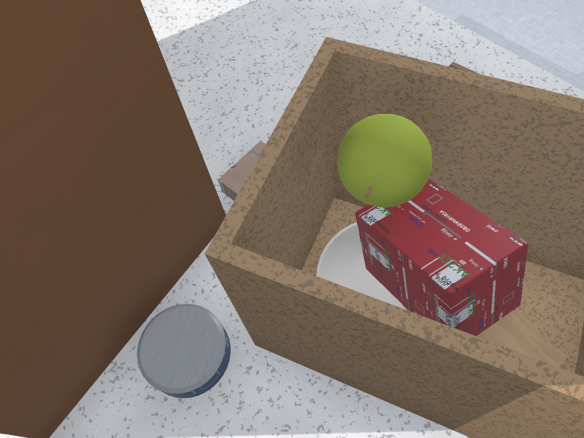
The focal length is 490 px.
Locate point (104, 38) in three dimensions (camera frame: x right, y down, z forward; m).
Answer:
(-0.115, -0.111, 0.301)

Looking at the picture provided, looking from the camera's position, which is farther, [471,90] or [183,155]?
[183,155]

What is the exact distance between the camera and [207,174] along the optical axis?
47.9cm

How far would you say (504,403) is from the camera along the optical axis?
0.305 meters

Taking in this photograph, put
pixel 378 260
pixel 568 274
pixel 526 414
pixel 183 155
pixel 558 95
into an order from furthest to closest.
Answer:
pixel 568 274
pixel 183 155
pixel 378 260
pixel 558 95
pixel 526 414

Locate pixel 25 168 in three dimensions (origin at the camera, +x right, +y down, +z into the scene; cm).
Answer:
(-16.2, -3.0, 29.8)

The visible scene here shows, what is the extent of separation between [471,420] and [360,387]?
10.5 centimetres

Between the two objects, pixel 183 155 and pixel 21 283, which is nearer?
pixel 21 283

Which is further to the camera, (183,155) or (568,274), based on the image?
(568,274)

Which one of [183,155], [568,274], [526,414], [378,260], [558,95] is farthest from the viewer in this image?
[568,274]

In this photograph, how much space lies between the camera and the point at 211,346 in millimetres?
460

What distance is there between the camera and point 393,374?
359 mm

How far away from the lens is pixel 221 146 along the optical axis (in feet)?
2.024

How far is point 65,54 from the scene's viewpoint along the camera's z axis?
283 millimetres

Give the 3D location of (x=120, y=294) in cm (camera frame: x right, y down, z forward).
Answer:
(-15.7, 6.9, 45.2)

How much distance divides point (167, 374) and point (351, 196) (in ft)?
0.868

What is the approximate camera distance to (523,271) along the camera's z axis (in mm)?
351

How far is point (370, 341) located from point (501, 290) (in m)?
0.110

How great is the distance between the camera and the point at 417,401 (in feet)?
1.324

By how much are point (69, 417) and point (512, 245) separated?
0.426 metres

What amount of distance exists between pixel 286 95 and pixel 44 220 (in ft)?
1.286

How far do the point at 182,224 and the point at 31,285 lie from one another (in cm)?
16.1

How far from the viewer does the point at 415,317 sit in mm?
272
